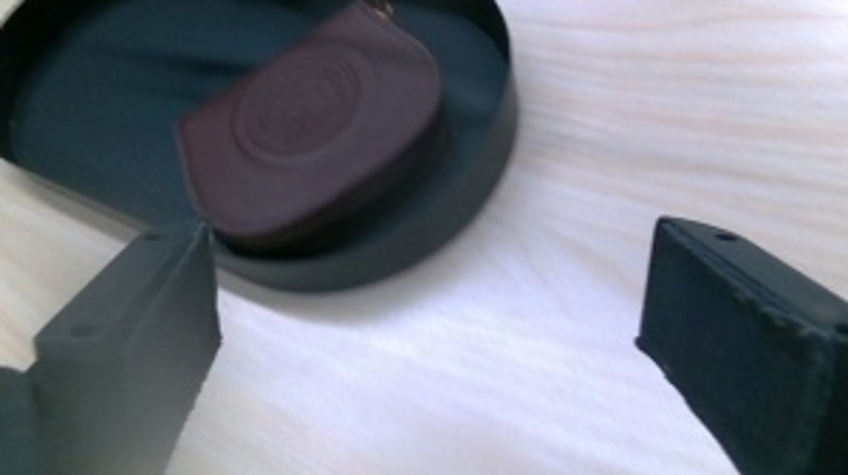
The real-world width of the dark brown pouch at pixel (x=315, y=137) is close to 104 millimetres.
The distance of the dark brown pouch at pixel (x=315, y=137) from the black tray at pixel (x=484, y=154) is about 63 millimetres.
